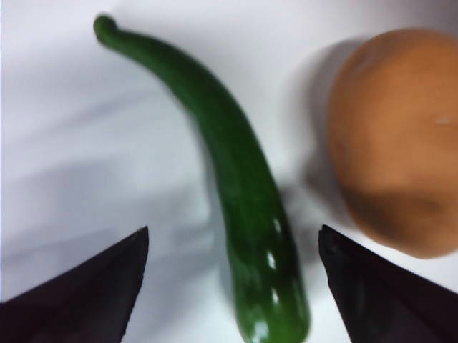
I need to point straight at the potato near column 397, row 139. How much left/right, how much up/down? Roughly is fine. right: 0.06m, then up: 0.04m
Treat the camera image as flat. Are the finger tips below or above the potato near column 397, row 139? below
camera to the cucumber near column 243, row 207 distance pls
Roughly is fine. about 0.13m
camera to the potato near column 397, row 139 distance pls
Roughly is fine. about 0.11m
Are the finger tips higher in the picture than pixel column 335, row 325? yes
